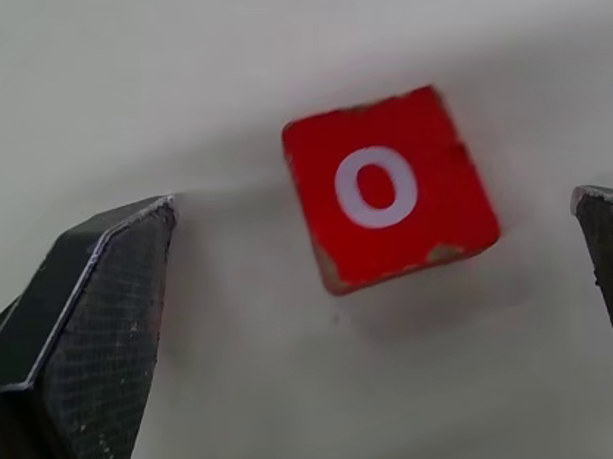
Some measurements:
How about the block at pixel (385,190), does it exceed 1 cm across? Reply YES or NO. YES
